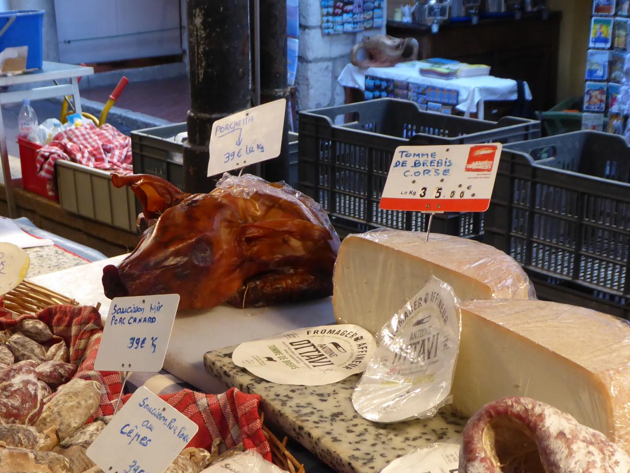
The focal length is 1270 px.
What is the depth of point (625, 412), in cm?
117.1
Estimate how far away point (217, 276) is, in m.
1.646
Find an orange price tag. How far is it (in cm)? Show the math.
Position in the image: (441, 178)
Endpoints: (384, 187), (498, 167)
Size in pixels = sqrt((498 - 384)**2 + (187 - 167)**2) = 116 px
True size ~ 13.4 cm
Distance = focal length * true size / size in pixels = 1270 * 13.4 / 116 = 146.7 cm
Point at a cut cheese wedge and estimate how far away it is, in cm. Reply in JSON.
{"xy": [564, 369], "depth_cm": 120.3}
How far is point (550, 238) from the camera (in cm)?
174.1
